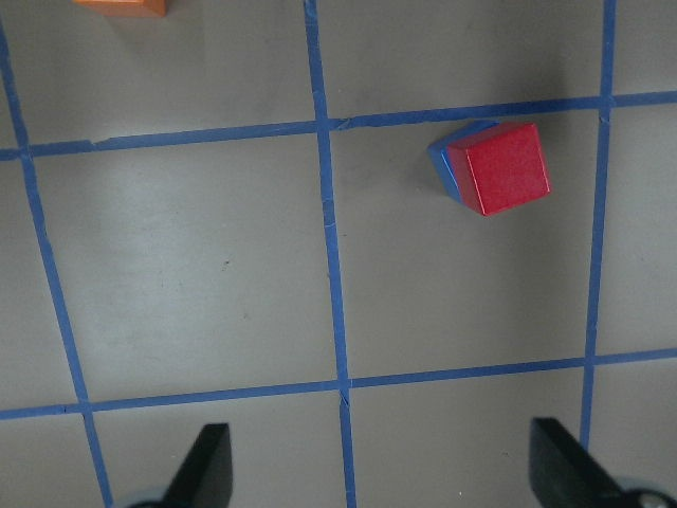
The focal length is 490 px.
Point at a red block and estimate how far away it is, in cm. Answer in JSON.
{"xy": [499, 161], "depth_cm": 31.6}
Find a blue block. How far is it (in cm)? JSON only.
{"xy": [438, 148], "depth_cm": 38.1}
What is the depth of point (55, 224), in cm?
42.0
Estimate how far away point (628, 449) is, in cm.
50.2
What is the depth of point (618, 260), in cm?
44.8
